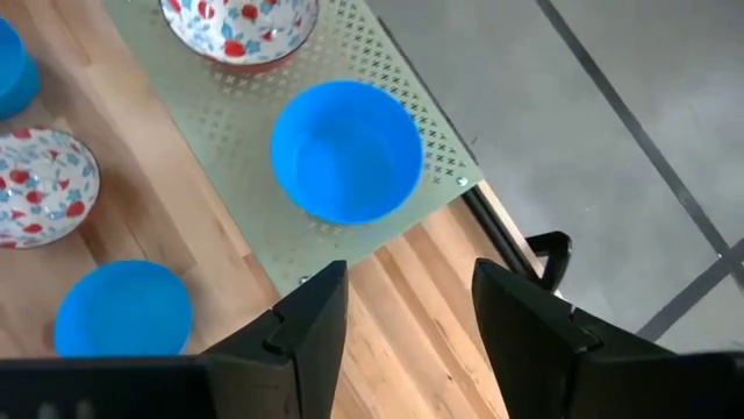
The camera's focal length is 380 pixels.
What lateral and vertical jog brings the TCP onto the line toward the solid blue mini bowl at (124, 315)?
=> 27.9 centimeters to the left, 18.8 centimeters down
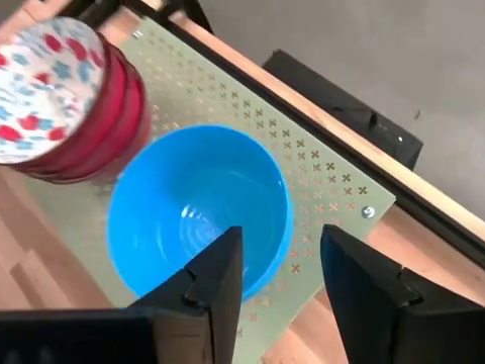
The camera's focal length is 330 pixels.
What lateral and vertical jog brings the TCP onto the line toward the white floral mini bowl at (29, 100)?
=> 20.2 centimeters to the left, 2.4 centimeters up
